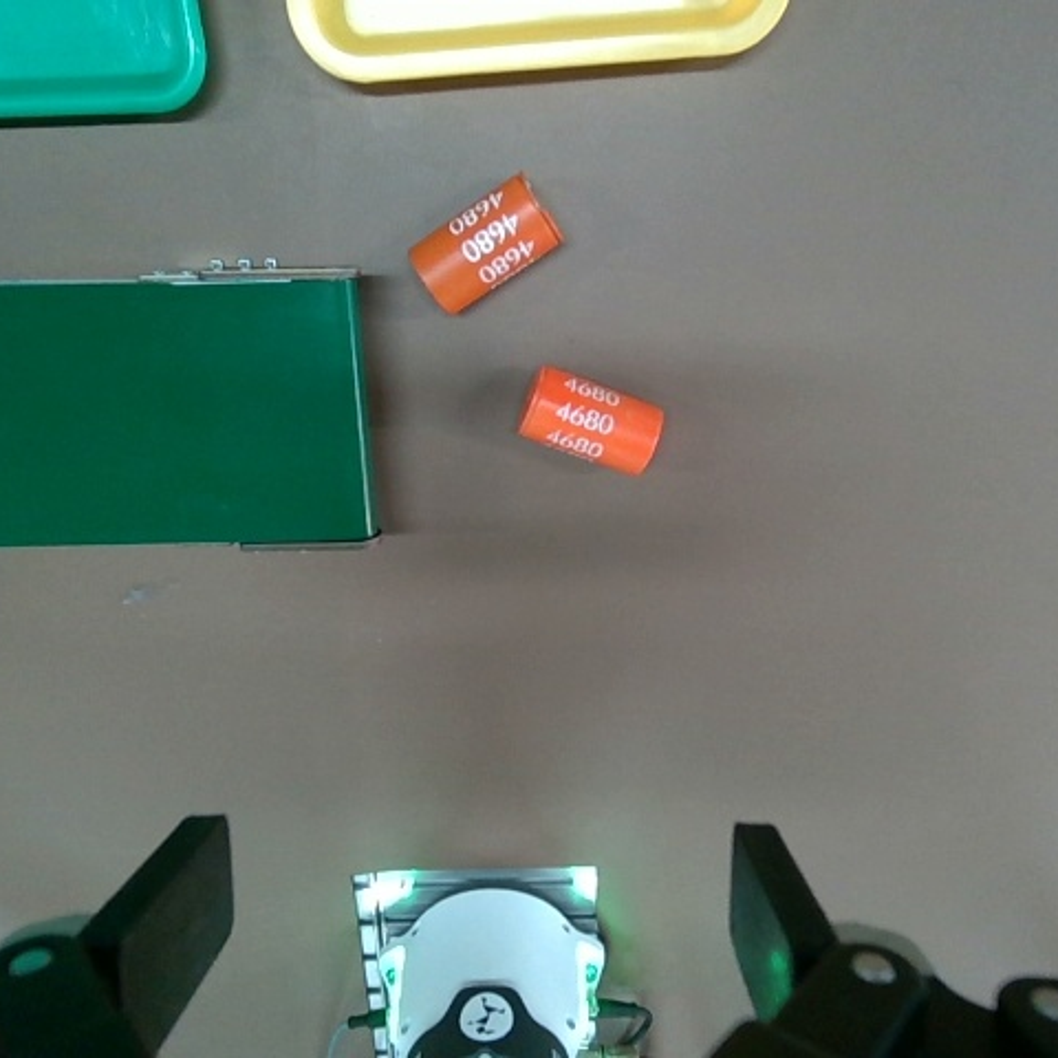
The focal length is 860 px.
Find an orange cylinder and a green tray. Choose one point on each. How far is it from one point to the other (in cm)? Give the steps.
Orange cylinder: at (503, 232), depth ~ 47.6 cm
Green tray: at (159, 408), depth ~ 47.4 cm
Offset across the image ~ 21.6 cm
Depth offset = 47.6 - 47.4 = 0.2 cm
Straight-line distance = sqrt(offset across the image**2 + depth offset**2) = sqrt(21.6**2 + 0.2**2) = 21.6 cm
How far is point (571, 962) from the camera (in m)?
0.672
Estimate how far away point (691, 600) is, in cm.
60.6
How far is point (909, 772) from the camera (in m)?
0.668
